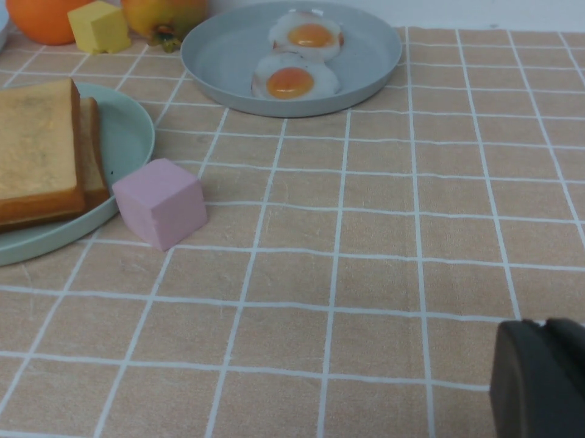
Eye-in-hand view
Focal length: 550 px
[request] What depth would a depth sensor at the camera report for the point at <258, 286> in centimeters?
[reply] Around 30.3 centimeters.
[request] Is the point at <312, 179> less than 70 centimeters from the camera? Answer yes or no.
[reply] Yes.
[request] Estimate the camera's range to the point at <261, 400>. (Unit: centimeters)
[reply] About 25.1 centimeters from the camera.
